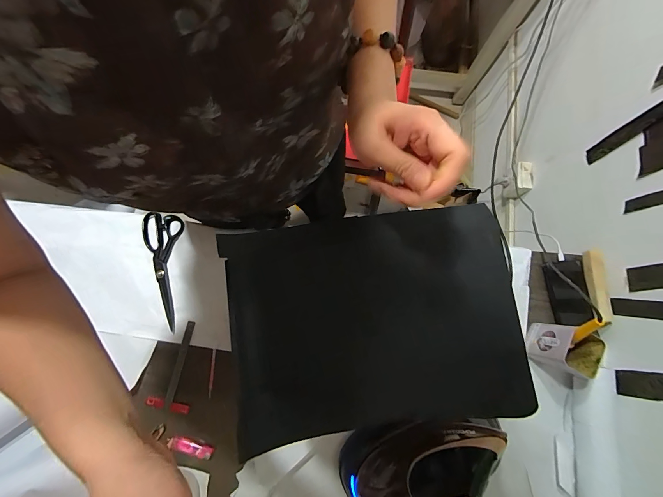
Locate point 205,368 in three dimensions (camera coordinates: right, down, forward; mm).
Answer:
(-252, 241, 609)

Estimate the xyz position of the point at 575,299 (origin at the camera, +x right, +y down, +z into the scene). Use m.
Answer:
(0.481, 0.101, 0.600)

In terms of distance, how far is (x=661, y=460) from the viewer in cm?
49.0

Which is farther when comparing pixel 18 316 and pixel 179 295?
pixel 179 295

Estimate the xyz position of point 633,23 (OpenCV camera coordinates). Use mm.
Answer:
(678, -506, 681)

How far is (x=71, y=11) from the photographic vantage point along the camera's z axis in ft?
0.471

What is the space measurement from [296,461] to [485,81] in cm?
146.5

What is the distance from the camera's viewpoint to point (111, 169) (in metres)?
0.221

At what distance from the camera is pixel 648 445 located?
508mm

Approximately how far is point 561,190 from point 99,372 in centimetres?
99.6

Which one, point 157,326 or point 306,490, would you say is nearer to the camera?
point 306,490

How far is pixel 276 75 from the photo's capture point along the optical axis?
0.234 m

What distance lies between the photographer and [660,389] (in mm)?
509

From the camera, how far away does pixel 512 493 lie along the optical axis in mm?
592

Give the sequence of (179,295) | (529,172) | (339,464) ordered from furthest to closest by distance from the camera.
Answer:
(529,172)
(179,295)
(339,464)

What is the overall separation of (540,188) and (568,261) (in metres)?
0.324

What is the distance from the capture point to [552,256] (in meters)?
0.651

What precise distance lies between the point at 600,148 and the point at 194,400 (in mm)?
1025

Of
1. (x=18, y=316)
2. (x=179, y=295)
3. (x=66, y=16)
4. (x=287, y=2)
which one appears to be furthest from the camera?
(x=179, y=295)

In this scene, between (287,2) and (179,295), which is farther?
(179,295)

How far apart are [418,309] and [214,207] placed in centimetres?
28.3

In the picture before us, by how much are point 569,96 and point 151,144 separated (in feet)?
3.321

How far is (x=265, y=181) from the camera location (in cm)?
36.7
